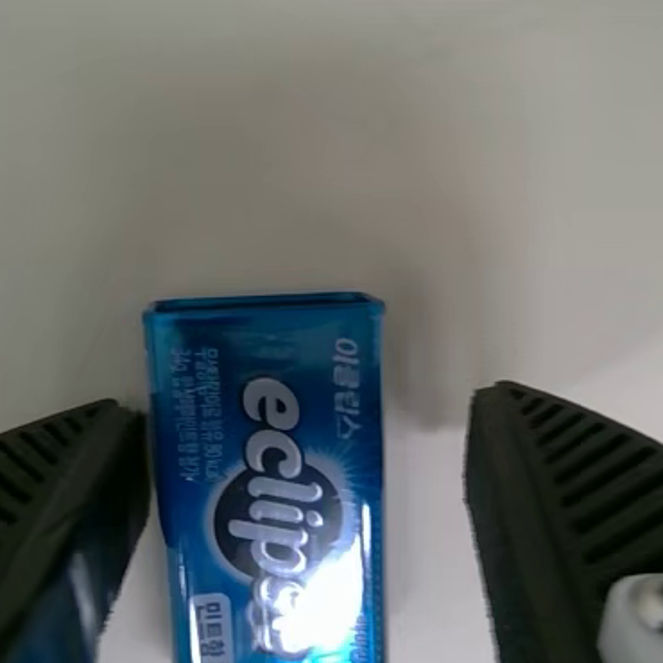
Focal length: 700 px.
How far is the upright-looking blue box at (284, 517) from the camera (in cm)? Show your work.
Real size ~ 3.5 cm
Edge pixels: (161, 523), (381, 513)
Size in the image = sqrt((381 - 161)**2 + (523 - 513)**2) = 220 px
Depth = focal length * real size / size in the image = 700 * 3.5 / 220 = 11.1 cm
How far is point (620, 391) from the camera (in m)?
0.13
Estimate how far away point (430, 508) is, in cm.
13.1
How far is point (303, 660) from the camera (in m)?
0.11
